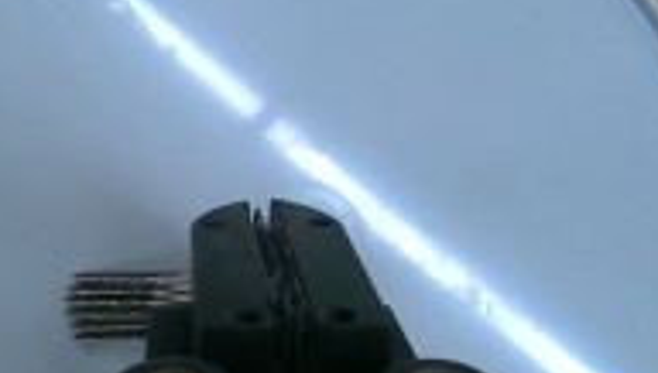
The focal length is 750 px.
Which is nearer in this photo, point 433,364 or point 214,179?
point 433,364

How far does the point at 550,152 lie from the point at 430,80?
29mm

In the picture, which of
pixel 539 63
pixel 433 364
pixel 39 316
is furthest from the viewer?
pixel 539 63

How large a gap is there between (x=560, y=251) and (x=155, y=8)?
100 mm

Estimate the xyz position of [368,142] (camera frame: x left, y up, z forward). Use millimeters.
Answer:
(-8, 9, 162)

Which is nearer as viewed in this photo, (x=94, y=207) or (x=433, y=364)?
(x=433, y=364)

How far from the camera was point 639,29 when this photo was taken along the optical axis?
0.558 feet

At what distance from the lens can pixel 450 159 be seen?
16.5 cm

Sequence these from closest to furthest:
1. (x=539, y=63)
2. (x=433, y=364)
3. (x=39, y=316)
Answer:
(x=433, y=364)
(x=39, y=316)
(x=539, y=63)

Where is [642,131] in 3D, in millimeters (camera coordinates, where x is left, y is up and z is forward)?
(-64, 11, 170)

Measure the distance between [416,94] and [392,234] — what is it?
0.030 metres

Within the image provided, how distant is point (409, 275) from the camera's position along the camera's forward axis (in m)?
0.162

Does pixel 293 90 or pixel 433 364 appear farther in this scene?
pixel 293 90

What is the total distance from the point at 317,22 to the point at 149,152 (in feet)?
0.148

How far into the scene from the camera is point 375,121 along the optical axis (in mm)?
162

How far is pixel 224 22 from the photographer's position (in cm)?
15.8

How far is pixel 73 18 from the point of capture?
15.2 cm

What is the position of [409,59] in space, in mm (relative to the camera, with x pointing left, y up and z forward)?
(-16, 27, 164)

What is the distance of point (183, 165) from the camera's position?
15.5cm

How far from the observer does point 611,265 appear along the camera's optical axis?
0.169 meters

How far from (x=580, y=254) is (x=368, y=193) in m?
0.047

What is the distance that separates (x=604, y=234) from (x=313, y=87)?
0.069m

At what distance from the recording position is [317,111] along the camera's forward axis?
0.527ft
